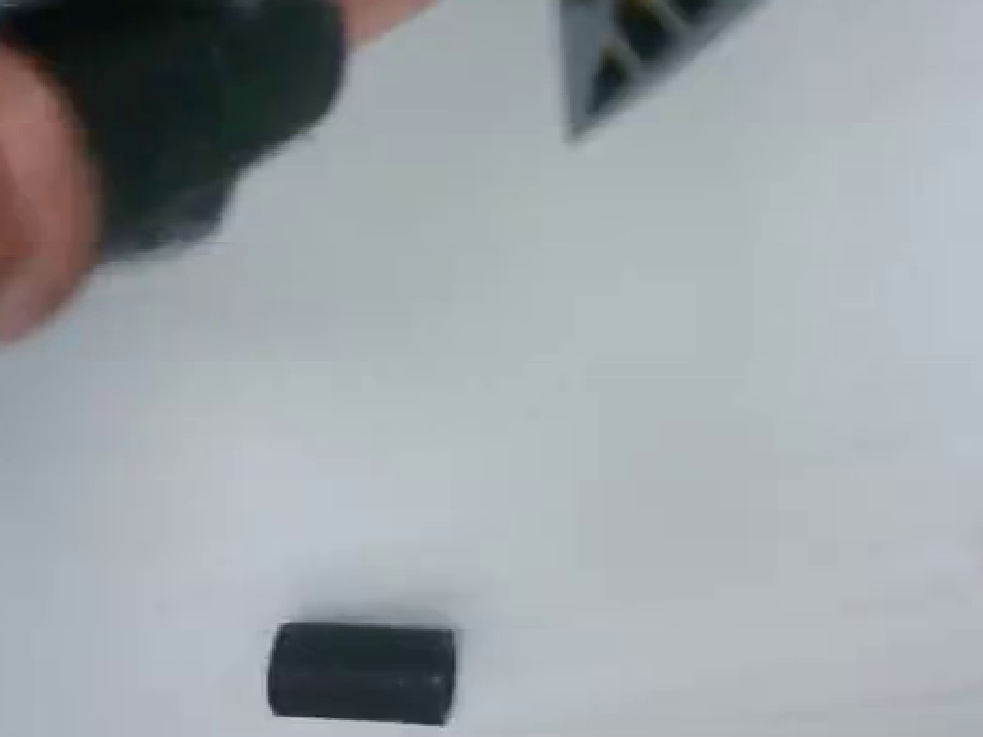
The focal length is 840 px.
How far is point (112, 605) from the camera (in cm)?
25.0
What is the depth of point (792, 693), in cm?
23.3
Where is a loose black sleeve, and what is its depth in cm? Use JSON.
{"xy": [360, 672], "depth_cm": 23.3}
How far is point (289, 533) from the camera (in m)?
0.260
